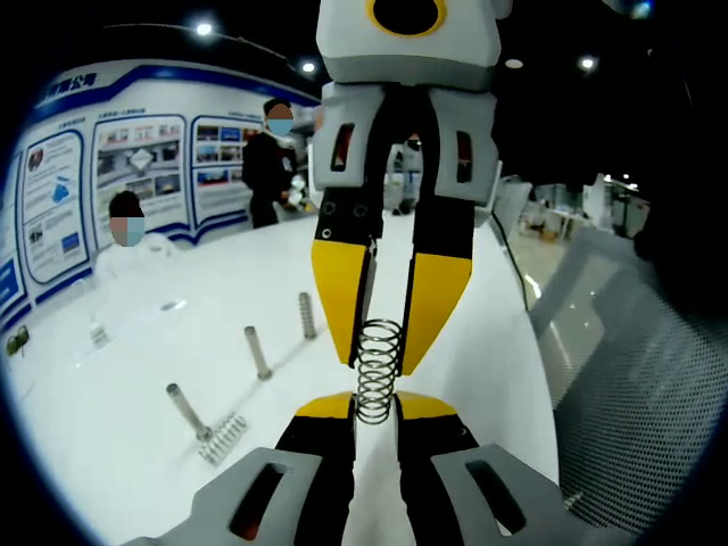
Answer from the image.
Is the loose spring at pixel (x=229, y=435) less than 0.09 meters away from where the picture was taken? Answer: No
Let me know the depth of the spot at pixel (x=226, y=342). Report lengths in metres. Answer: 0.261
I'm trying to figure out if the held spring at pixel (x=378, y=369) or the spot at pixel (x=242, y=211) is closer to the camera. Which? Answer: held spring at pixel (x=378, y=369)
Who is nearer to the camera, the spot at pixel (x=488, y=388) or the spot at pixel (x=485, y=147)? Answer: spot at pixel (x=485, y=147)
Measure the loose spring at pixel (x=229, y=435) to the spot at pixel (x=242, y=211), straight line. Report lengths in metres. Answer: 2.555
